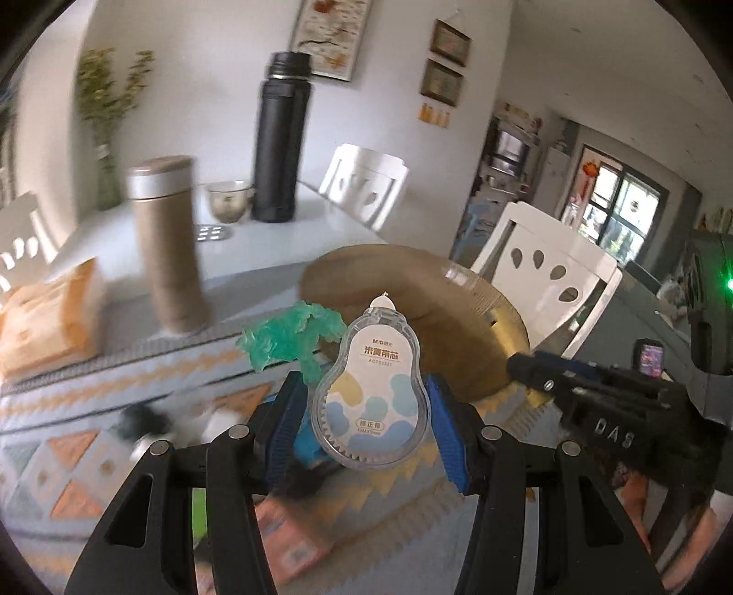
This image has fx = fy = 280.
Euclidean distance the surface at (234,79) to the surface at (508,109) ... 395 cm
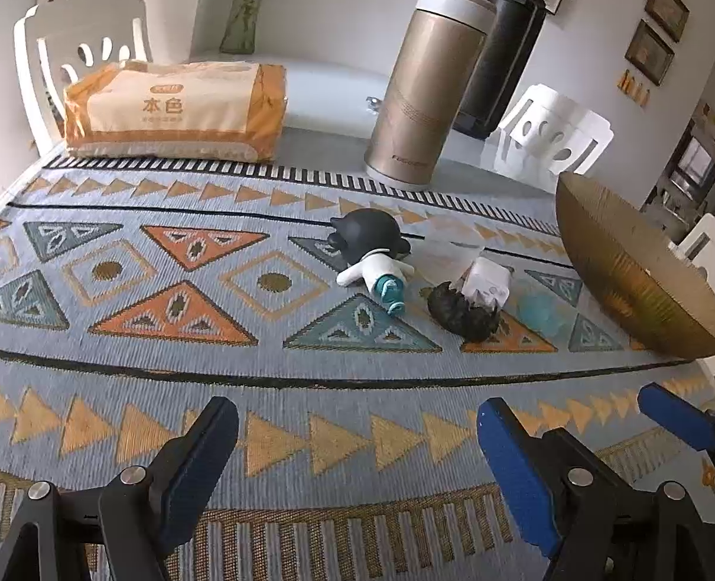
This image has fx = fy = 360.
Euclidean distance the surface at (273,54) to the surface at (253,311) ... 92 cm
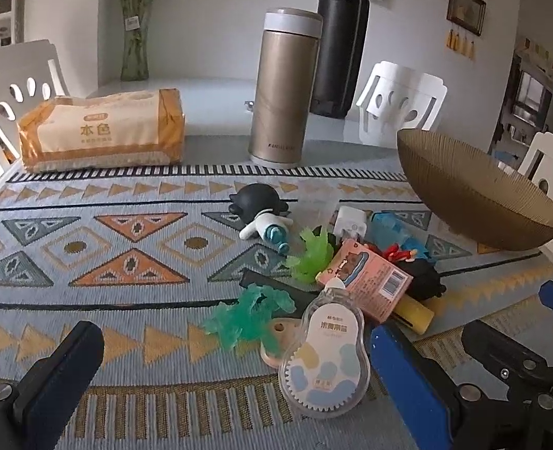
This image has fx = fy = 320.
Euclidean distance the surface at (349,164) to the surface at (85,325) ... 42 cm
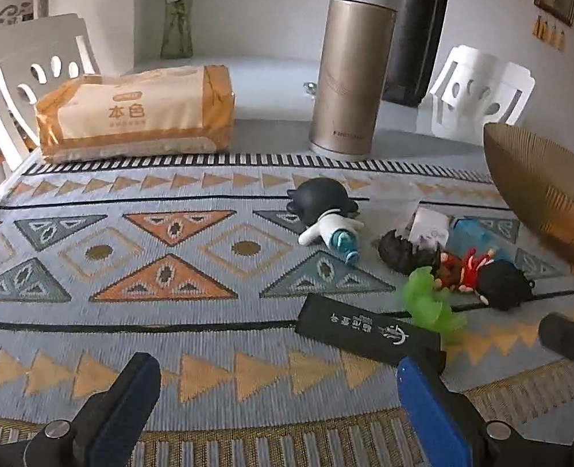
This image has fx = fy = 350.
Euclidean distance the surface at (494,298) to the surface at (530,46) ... 140 cm
